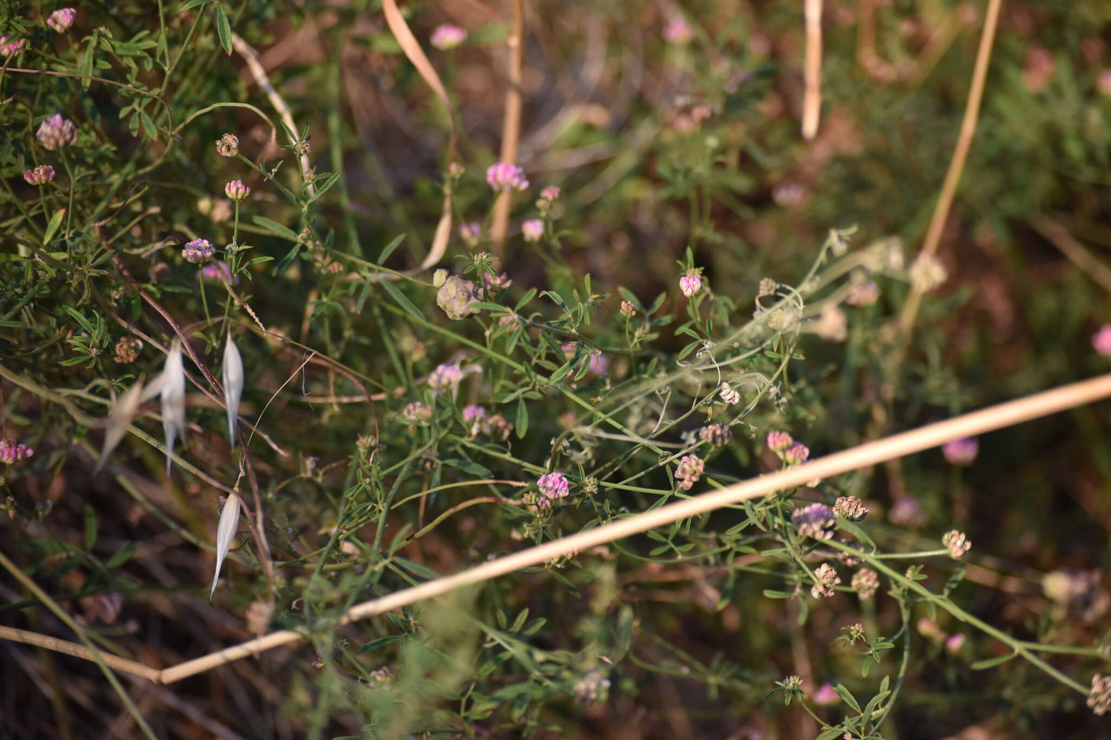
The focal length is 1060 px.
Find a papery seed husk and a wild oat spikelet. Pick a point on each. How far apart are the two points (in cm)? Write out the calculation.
Papery seed husk: at (173, 400), depth ≈ 17.4 cm
Wild oat spikelet: at (232, 384), depth ≈ 18.4 cm
Difference across the image ≈ 0.7 cm
Depth difference = 18.4 − 17.4 = 1.0 cm
Total distance = √(difference across the image² + depth difference²) = √(0.7² + 1.0²) = 1.2 cm
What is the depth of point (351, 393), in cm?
23.1
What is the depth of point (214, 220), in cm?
23.1
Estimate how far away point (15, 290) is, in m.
0.199
